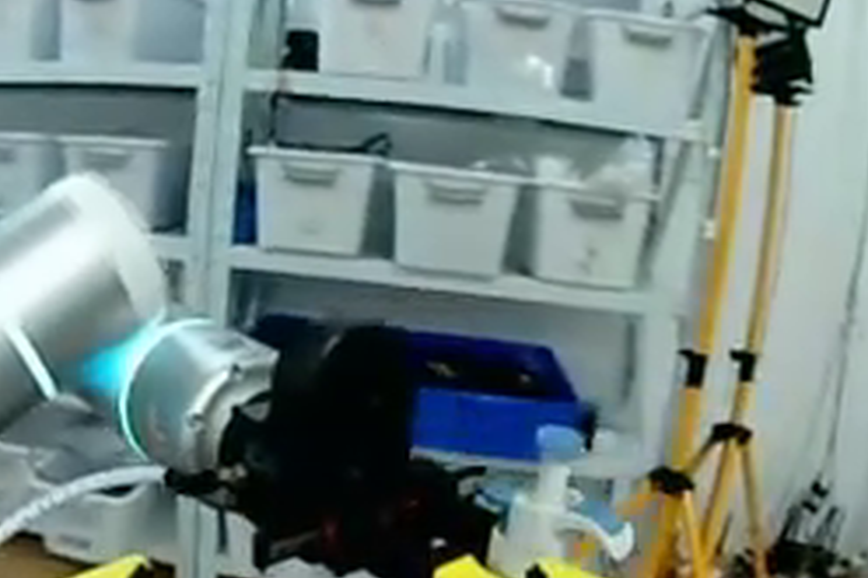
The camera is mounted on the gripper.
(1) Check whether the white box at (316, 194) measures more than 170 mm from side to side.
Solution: yep
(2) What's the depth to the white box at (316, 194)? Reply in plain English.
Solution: The white box at (316, 194) lies at roughly 163.8 cm from the camera.
